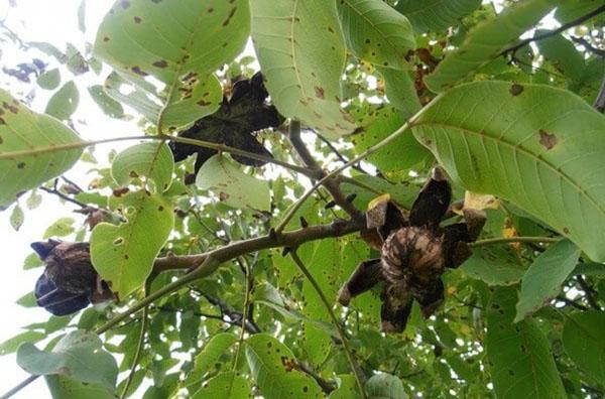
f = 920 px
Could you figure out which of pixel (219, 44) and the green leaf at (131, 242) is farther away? green leaf at (131, 242)
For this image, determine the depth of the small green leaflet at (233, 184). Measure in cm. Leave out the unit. 51.8
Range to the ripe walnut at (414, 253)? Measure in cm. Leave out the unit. 46.4
